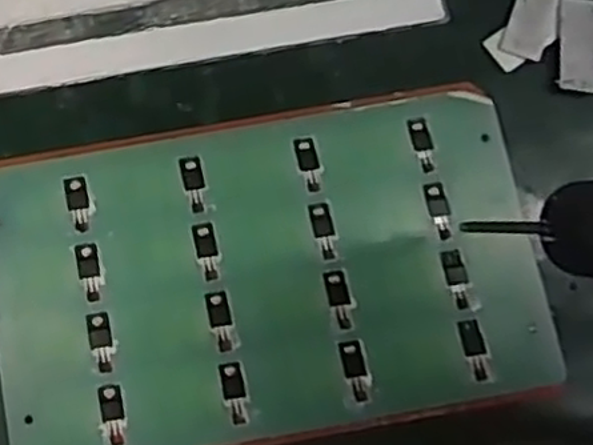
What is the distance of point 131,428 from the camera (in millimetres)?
358

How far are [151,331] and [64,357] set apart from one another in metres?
0.041

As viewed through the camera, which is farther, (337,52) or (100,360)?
(337,52)

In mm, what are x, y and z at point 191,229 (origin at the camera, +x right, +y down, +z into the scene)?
(-50, 3, 376)

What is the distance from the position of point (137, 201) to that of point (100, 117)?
0.057 m

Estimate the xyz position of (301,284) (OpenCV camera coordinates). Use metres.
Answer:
(0.000, 0.028, 0.383)

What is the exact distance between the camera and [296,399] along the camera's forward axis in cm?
37.5

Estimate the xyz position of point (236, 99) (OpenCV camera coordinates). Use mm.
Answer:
(-32, -63, 415)

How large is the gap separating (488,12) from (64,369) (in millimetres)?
285

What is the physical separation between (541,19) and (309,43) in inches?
4.77

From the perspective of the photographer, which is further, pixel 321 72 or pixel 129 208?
pixel 321 72

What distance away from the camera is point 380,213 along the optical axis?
396 millimetres

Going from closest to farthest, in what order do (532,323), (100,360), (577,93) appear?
(100,360) < (532,323) < (577,93)

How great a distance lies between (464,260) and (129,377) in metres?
0.163

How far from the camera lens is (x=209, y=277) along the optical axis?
375mm

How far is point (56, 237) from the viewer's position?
36.2 centimetres

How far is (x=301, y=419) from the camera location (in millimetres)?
375

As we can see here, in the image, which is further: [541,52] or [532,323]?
[541,52]

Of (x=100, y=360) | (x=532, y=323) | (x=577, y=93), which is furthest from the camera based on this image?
(x=577, y=93)

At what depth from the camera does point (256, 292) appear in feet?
1.242

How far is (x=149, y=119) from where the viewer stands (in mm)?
403

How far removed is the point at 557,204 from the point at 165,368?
17.4 centimetres

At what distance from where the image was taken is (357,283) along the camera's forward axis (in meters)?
0.390
